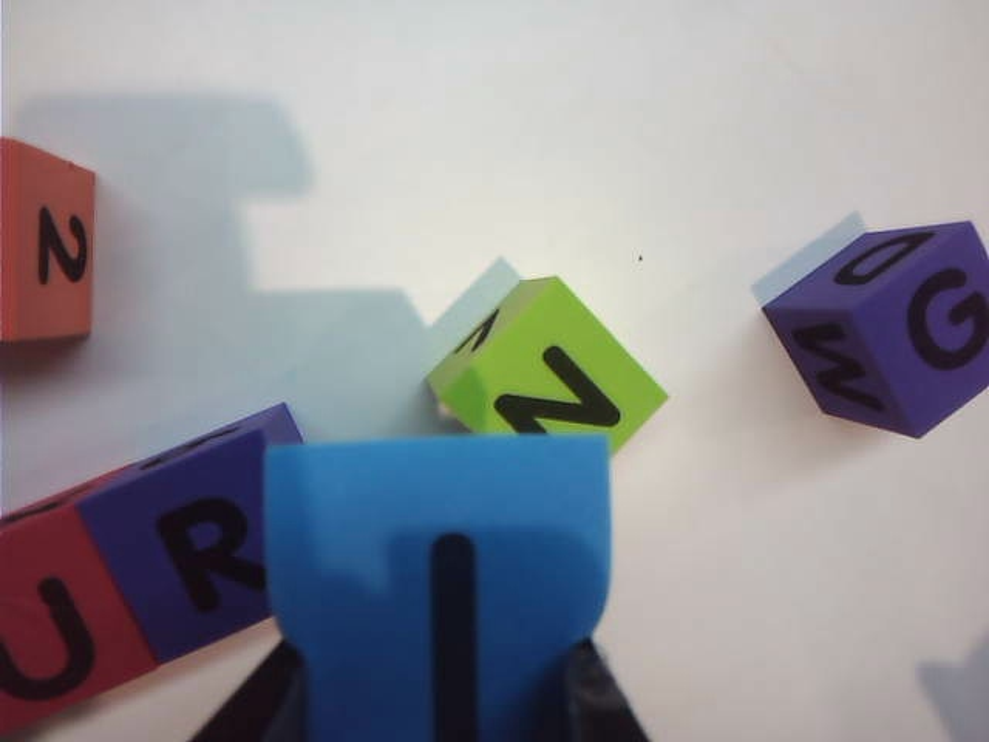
up or down, tool frame, gripper line to the blue block at 438,565, how far
I need it in centimeters. Answer: 0.8 centimetres up.
side-to-side offset of the orange block at 47,192 from fingertips
I need it in centimeters. Answer: 11.6 centimetres left.
How big a vertical shift, in the tool frame, aims the gripper at the orange block at 47,192? I need it in centimeters. Answer: 3.0 centimetres up.
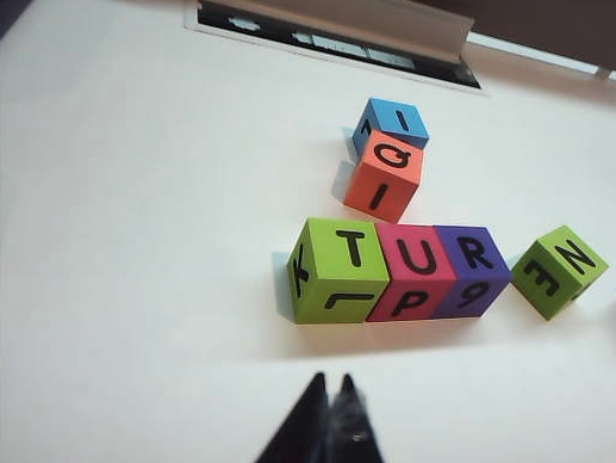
side-to-side offset of the red block at 423,277 from fingertips
I need it in centimeters. Answer: 3.4 centimetres right.
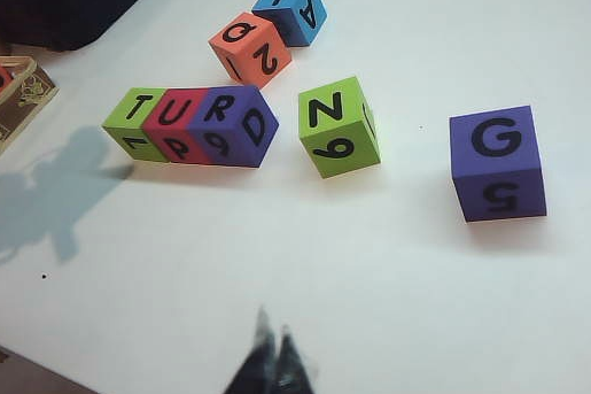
side-to-side offset of the purple end block at 495,156 from fingertips
I need it in centimeters. Answer: 10.7 centimetres right.
